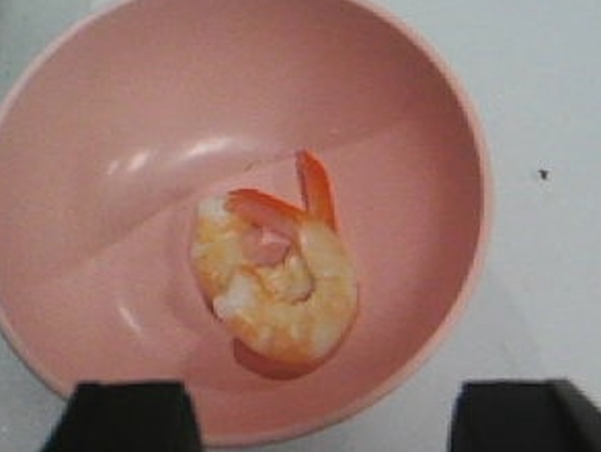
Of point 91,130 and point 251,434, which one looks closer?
point 251,434

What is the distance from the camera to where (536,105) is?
0.34 meters

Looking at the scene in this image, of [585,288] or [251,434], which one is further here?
[585,288]

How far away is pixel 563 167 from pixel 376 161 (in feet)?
0.21

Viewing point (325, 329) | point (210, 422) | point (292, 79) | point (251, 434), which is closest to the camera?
point (251, 434)

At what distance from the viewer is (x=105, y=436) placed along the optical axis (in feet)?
0.33

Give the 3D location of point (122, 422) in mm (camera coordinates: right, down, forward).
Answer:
(-18, 20, 103)

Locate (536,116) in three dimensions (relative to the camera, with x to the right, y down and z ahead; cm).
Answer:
(7.9, -3.7, 33.7)

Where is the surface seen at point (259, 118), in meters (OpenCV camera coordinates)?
(-0.013, -0.034, 0.320)

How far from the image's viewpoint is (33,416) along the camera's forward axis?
0.989ft

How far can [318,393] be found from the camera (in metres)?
0.27

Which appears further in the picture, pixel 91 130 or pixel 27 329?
pixel 91 130

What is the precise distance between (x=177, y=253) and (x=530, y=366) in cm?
11.2

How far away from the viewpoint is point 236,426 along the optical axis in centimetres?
25.3

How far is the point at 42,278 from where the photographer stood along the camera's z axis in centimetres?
28.0

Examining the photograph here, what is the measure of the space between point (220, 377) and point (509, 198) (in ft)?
0.36

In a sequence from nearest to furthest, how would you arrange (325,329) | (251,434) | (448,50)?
(251,434), (325,329), (448,50)

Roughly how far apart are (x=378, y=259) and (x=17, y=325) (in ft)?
0.35

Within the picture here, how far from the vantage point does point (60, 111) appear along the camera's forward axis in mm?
290

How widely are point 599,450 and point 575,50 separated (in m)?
0.27

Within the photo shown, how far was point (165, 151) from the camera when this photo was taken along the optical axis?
0.32m

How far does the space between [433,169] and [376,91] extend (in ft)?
0.10

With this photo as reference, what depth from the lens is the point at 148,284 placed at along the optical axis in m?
0.30
